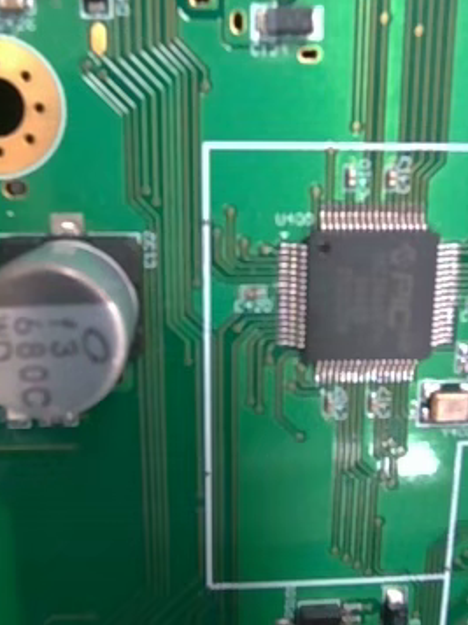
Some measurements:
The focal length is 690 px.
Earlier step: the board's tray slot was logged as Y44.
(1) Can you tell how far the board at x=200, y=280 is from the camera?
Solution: 52 mm.
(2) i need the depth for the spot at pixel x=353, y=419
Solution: 55 mm.
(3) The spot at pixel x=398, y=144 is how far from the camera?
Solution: 50 mm.
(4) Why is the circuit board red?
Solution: The circuit board is actually green, not red.
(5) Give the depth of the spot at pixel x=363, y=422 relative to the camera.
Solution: 55 mm.
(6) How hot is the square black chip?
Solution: Can't tell from a photo.
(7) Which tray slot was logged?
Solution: Slot Y44.
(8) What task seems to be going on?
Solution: It looks like a close-up inspection of a circuit board, with no gripper or tool in view.
